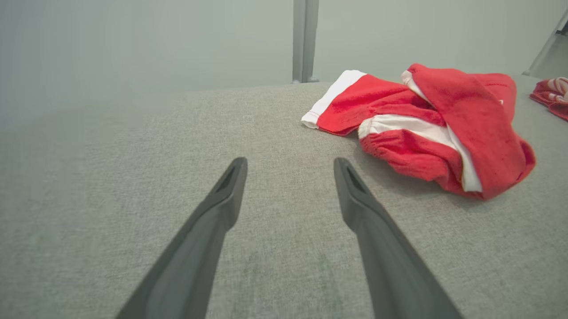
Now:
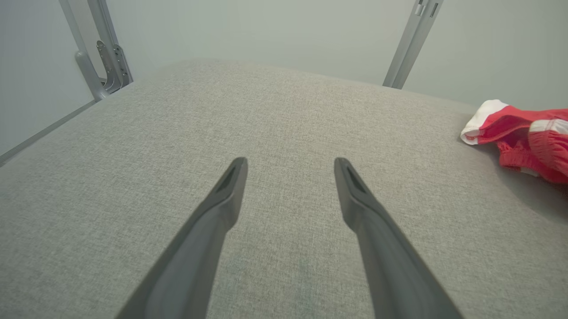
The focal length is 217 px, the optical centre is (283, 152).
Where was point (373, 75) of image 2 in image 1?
[280, 69]
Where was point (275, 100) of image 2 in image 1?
[138, 153]
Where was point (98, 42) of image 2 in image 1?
out of view
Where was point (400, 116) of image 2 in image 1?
[296, 124]
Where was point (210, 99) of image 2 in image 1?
[45, 181]
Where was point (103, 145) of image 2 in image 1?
out of view
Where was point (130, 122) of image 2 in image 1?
out of view
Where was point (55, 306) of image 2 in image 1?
out of view
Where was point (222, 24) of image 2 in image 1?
[91, 57]
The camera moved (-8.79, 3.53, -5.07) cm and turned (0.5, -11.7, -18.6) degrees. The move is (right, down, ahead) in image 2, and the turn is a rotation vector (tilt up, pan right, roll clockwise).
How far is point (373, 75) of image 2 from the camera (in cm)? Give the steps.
Match in image 1: (280, 69)
Lens distortion: small
With the camera's turn undone = (280, 69) rotated by (-0.5, 11.7, 18.6) degrees = (351, 79)
Shift in x = 351 - 373 = -22 px
Pixels from centre = 351 - 283 = 68 px
Depth = (focal length · move right - pixels from centre · move ahead) / shift = (217 · (-8.79) - 68 · (-5.07)) / (-22) = (-1907.43 - (-344.76)) / (-22) = -1562.67 / (-22) = 71.0 cm
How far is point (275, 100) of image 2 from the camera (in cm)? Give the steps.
Match in image 1: (138, 153)
Lens distortion: small
With the camera's turn undone = (138, 153) rotated by (-0.5, 11.7, 18.6) degrees = (201, 120)
Shift in x = 201 - 275 = -74 px
Pixels from centre = 201 - 283 = -82 px
Depth = (focal length · move right - pixels from centre · move ahead) / shift = (217 · (-8.79) - (-82) · (-5.07)) / (-74) = (-1907.43 - 415.74) / (-74) = -2323.17 / (-74) = 31.4 cm
